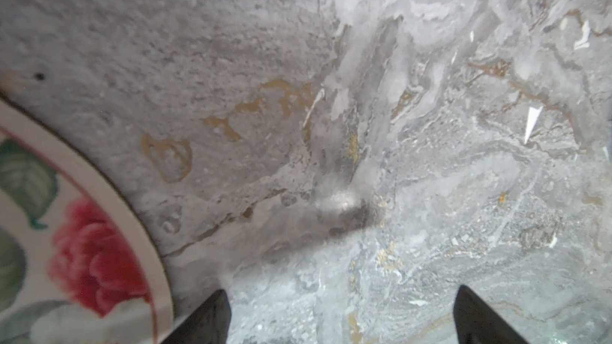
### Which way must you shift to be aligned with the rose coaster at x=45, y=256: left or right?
Left.

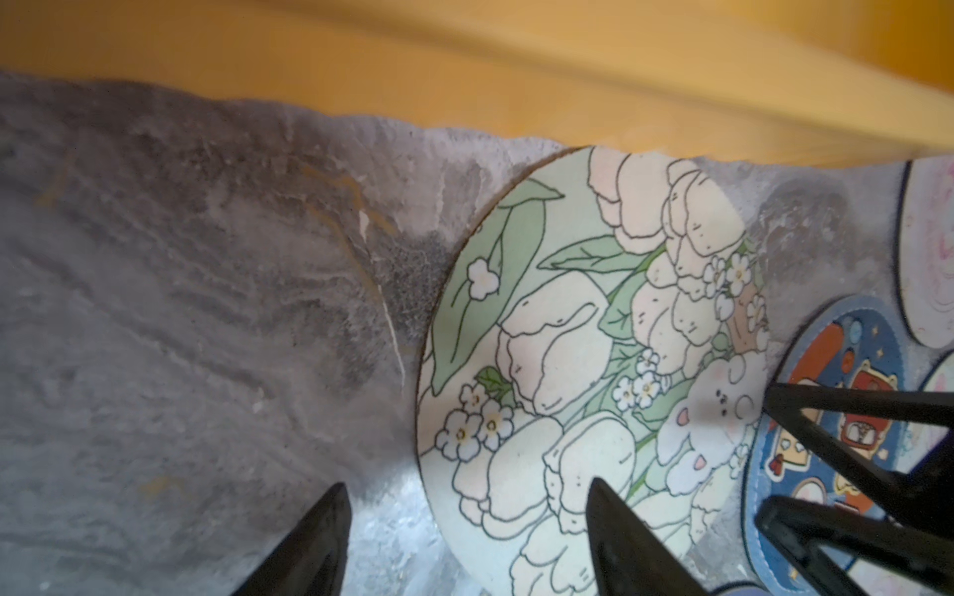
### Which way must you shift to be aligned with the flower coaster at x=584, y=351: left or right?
Right.

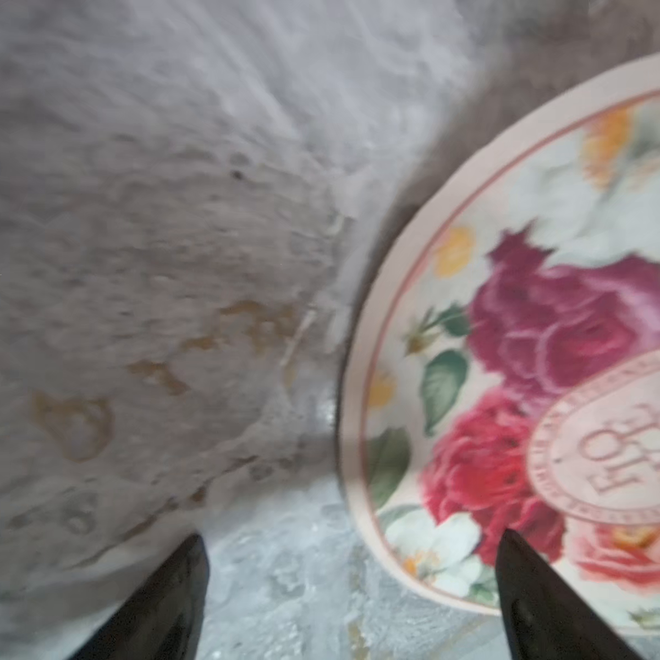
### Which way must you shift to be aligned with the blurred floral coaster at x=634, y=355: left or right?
Right.

